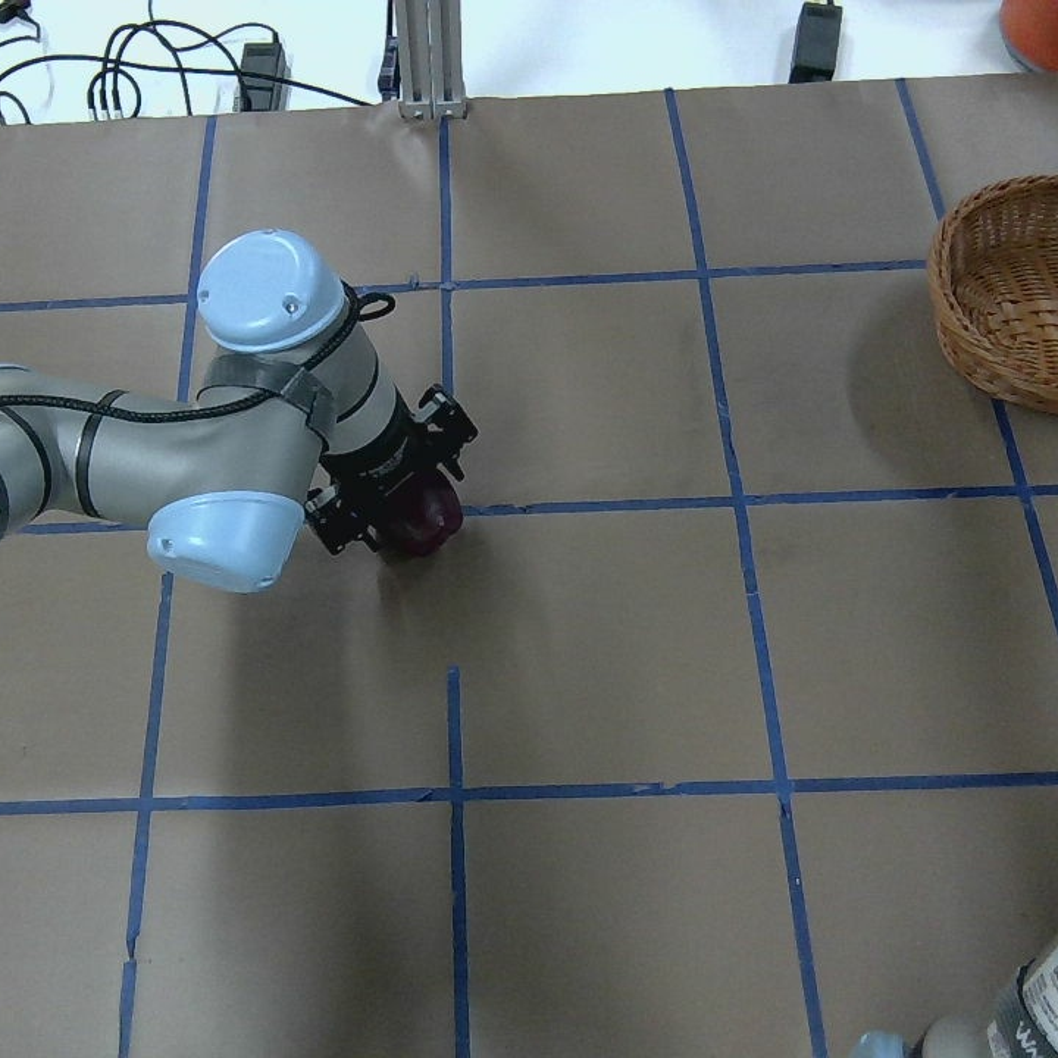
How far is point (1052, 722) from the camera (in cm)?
78.9
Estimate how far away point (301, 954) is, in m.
0.744
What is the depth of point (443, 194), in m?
1.029
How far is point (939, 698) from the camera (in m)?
0.798
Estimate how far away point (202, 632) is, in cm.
85.2
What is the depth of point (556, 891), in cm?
75.2
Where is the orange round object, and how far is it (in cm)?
(1057, 36), 110.1 cm
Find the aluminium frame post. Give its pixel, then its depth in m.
(428, 33), 0.972 m
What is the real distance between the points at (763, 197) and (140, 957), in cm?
86.9
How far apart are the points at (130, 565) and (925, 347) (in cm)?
73.2
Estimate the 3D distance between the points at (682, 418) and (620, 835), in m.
0.365
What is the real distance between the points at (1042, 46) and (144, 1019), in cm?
129.3
